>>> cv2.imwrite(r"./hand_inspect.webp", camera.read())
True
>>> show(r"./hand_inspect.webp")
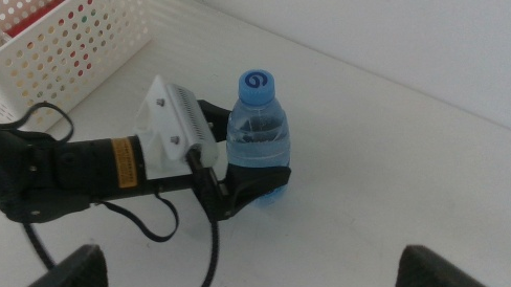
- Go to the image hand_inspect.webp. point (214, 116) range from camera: 47.8 cm.
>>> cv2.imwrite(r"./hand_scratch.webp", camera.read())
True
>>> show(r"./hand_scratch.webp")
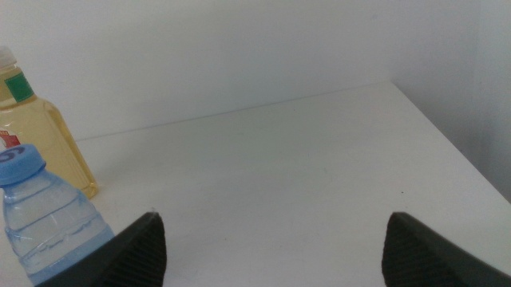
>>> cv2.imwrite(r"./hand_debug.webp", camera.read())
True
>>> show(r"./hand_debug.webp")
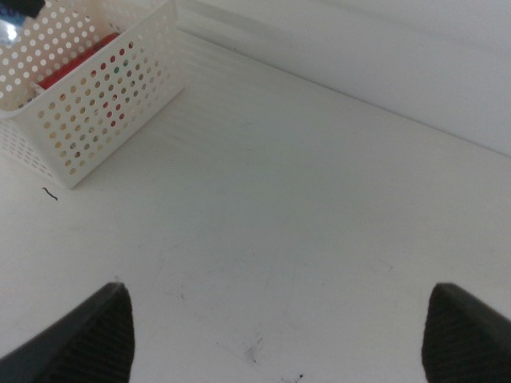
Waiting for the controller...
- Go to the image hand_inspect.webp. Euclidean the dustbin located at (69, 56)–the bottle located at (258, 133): 28.3 cm.
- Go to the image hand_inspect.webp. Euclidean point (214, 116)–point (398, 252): 23.0 cm.
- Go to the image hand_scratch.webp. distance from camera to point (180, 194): 44.8 cm.
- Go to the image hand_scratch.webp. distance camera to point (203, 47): 59.4 cm.
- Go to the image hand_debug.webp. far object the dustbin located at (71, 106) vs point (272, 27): Point (272, 27).
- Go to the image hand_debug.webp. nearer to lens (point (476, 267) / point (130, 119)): Point (476, 267).
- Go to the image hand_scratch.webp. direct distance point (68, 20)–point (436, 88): 62.5 cm.
